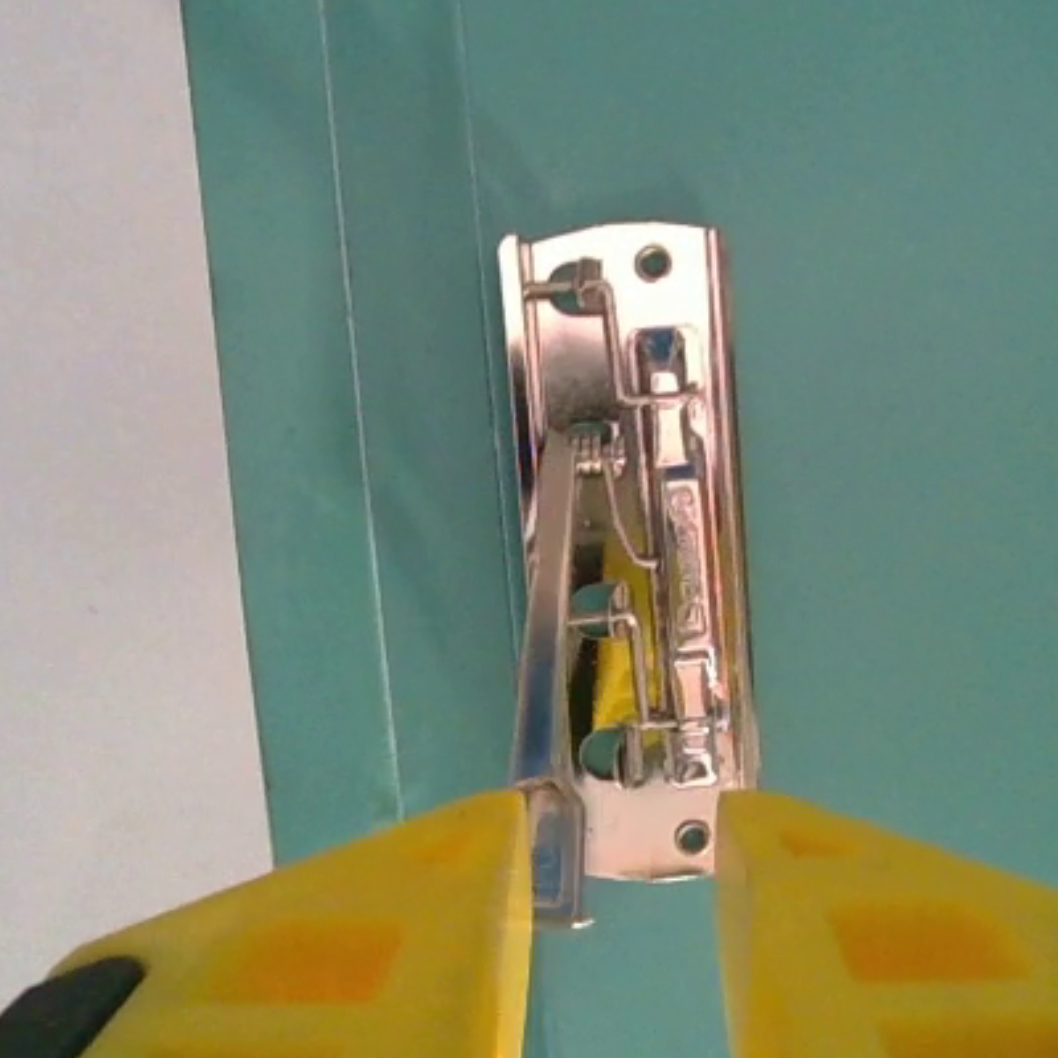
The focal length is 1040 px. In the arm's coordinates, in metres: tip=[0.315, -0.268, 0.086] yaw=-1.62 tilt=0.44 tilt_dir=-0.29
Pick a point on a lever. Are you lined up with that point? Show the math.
Lever: pixel (546, 644)
Going straight down, the gripper lands at: (576, 683)
Offset right in the image ≈ -0.004 m
Offset up in the image ≈ 0.007 m
Image right, in the arm's axes = (cos(yaw), sin(yaw)) = (cos(-1.62), sin(-1.62)) = (-0.049, -0.999)
Image up, in the arm's axes = (-sin(yaw), cos(yaw)) = (0.999, -0.049)
Move = offset right * image right + offset up * image up = -0.004 * (-0.049, -0.999) + 0.007 * (0.999, -0.049) = (0.007, 0.004) m
Target = tip + move = (0.315, -0.268) + (0.007, 0.004) = (0.322, -0.264) m
Length of the move = sqrt(0.007^2 + 0.004^2) = 0.008 m
Lined up (within 0.02 m)? 0.008 < 0.02, so yes
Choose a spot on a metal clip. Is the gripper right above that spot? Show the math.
Metal clip: pixel (630, 564)
Going straight down, the gripper lands at: (576, 683)
Offset right in the image ≈ 0.008 m
Offset up in the image ≈ 0.017 m
Image right, in the arm's axes = (cos(yaw), sin(yaw)) = (cos(-1.62), sin(-1.62)) = (-0.049, -0.999)
Image up, in the arm's axes = (-sin(yaw), cos(yaw)) = (0.999, -0.049)
Move = offset right * image right + offset up * image up = 0.008 * (-0.049, -0.999) + 0.017 * (0.999, -0.049) = (0.017, -0.009) m
Target = tip + move = (0.315, -0.268) + (0.017, -0.009) = (0.332, -0.277) m
Length of the move = sqrt(0.017^2 + (-0.009)^2) = 0.019 m
Lined up (within 0.02 m)? 0.019 < 0.02, so yes
